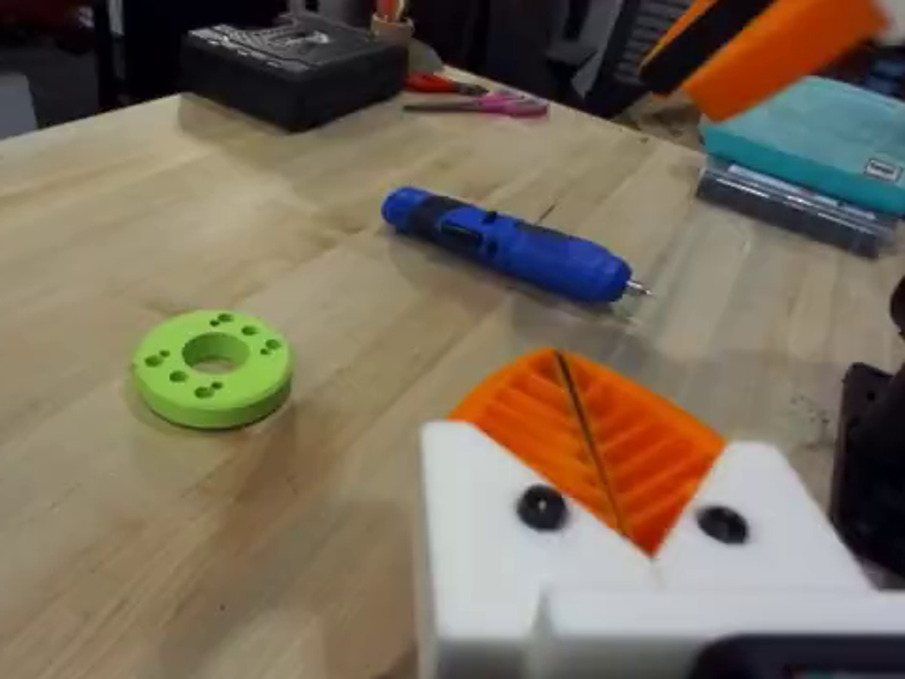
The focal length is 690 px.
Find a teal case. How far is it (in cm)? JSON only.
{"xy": [834, 138], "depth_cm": 70.4}
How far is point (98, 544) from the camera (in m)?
0.312
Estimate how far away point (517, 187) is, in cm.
70.4
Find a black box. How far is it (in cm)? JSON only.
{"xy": [296, 72], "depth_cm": 69.3}
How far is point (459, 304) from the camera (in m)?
0.515
